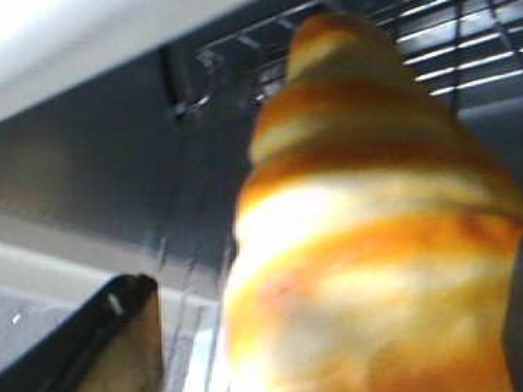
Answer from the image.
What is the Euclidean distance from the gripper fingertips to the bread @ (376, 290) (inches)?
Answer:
0.5 inches
